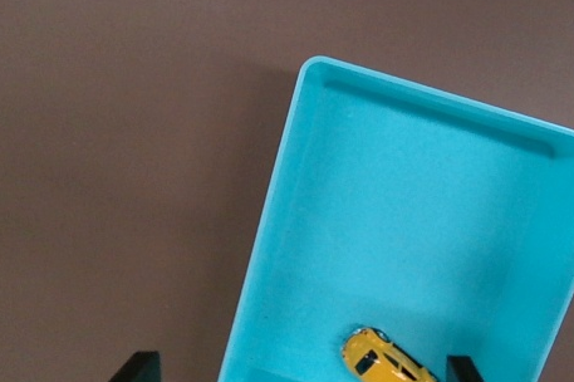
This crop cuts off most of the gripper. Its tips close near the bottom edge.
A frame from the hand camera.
In the wrist-mounted camera's frame, is an up or a down shift needed to point at the yellow beetle car? Answer: down
Right or left: which way to slide the gripper toward the turquoise bin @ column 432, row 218? Answer: right
From the camera, how far is the turquoise bin, in m? Answer: 0.458 m
Determine if the yellow beetle car is positioned left of the end effector. Yes or no? Answer: no
